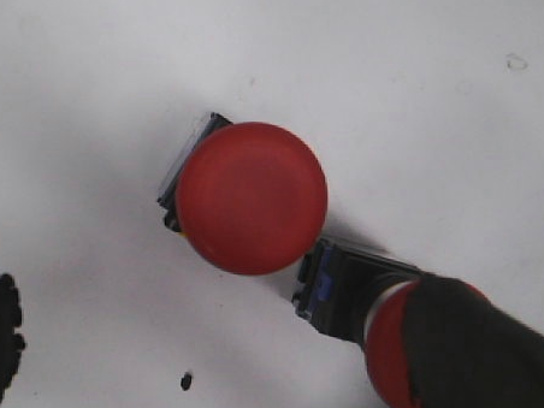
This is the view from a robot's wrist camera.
Give me the width of the red button @ (253, 183), please.
=> 4 cm
Depth estimate for the red button @ (253, 183), please.
=> 15 cm
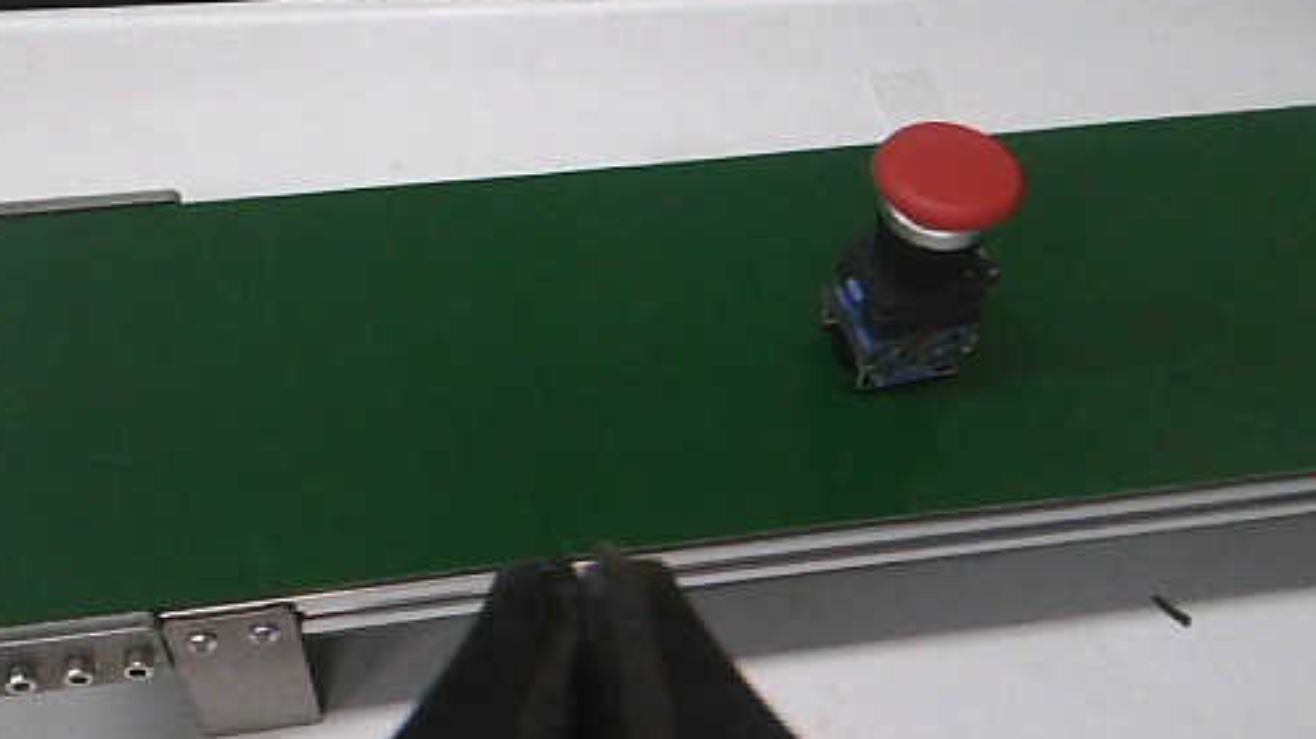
Depth estimate for the red button @ (951, 176), please.
=> 33 cm
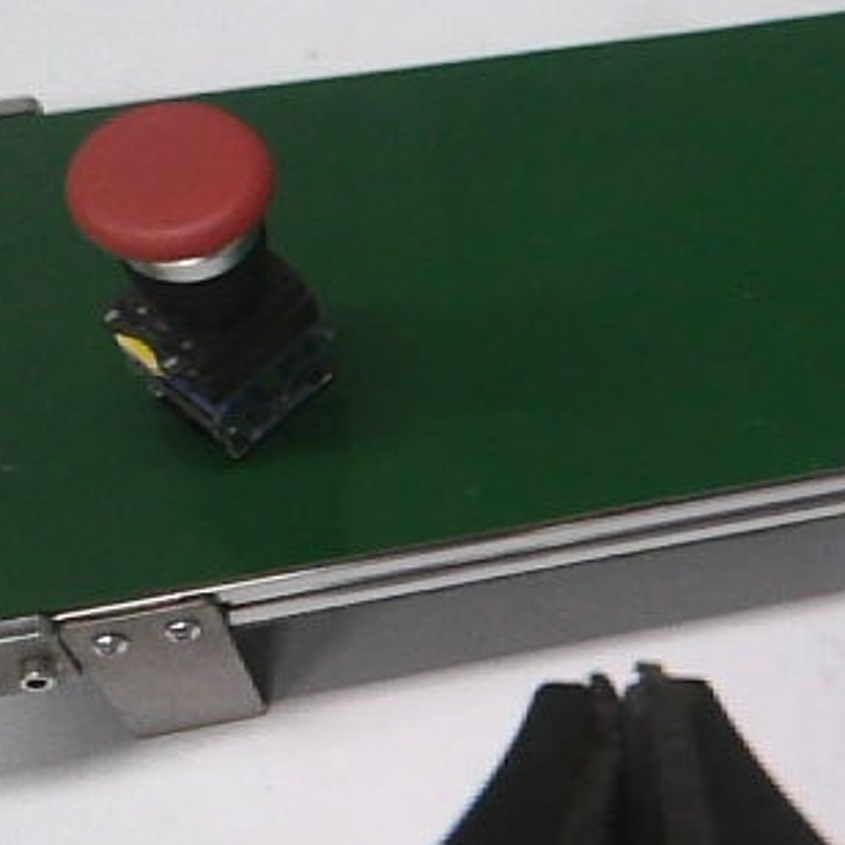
Depth estimate for the red button @ (168, 179), please.
=> 26 cm
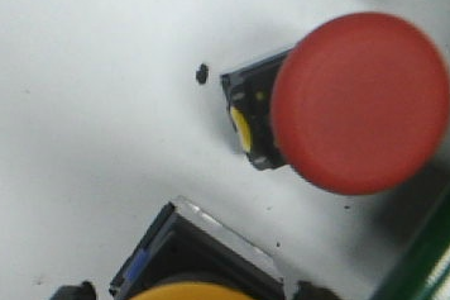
Depth estimate for the red button @ (362, 89), please.
=> 13 cm
